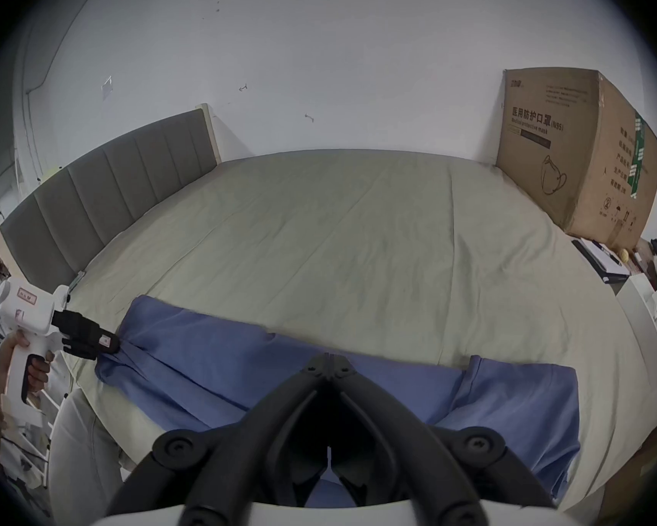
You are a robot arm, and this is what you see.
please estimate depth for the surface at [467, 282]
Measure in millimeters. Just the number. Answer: 282
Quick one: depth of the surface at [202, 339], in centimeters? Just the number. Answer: 23.2
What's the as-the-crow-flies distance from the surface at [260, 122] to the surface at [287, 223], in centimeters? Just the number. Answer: 87.5
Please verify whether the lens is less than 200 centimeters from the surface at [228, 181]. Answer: yes
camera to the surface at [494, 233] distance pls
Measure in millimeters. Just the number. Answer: 370
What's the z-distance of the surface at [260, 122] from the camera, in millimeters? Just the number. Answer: 956
